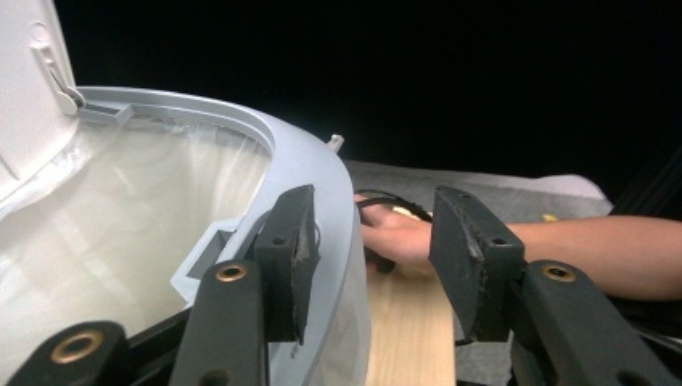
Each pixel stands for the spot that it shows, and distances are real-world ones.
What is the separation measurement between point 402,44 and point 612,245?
672 millimetres

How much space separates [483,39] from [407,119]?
27.3cm

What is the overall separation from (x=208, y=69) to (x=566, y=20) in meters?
0.923

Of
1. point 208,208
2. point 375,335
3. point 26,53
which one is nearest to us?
point 26,53

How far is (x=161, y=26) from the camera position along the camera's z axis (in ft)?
3.176

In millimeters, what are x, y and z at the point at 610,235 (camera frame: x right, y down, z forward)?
(277, 44, 357)

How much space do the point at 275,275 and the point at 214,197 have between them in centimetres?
17.2

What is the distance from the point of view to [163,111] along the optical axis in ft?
0.634

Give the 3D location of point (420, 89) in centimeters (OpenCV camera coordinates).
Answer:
(21.0, -27.6, 92.5)

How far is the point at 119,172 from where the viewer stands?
221 mm

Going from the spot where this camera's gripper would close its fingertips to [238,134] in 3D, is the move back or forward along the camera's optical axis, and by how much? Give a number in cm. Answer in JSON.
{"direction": "forward", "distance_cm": 7.8}

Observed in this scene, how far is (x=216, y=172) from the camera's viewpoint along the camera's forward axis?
0.708 ft

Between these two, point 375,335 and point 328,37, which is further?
point 328,37

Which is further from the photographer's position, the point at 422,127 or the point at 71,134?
the point at 422,127

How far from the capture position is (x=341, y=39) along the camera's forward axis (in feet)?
2.897

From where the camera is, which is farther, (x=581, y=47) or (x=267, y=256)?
(x=581, y=47)

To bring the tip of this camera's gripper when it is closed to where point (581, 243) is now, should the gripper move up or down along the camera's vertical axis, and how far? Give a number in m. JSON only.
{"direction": "down", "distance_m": 0.044}

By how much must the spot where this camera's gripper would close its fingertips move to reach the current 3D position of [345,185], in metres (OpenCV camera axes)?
(-0.008, -0.010, 0.026)

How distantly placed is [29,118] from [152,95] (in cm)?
5.6

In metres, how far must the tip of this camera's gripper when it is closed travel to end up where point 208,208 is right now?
0.158

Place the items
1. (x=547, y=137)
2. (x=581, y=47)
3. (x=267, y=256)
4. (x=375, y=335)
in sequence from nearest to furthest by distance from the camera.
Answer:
(x=267, y=256)
(x=375, y=335)
(x=581, y=47)
(x=547, y=137)

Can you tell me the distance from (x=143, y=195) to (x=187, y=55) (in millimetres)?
923

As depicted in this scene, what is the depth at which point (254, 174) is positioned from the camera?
0.201m

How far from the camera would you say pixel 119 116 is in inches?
7.49

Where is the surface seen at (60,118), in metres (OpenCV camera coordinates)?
(-0.149, -0.040, 0.184)

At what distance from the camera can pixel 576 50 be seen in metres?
0.788

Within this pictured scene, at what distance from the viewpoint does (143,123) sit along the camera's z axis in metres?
0.198
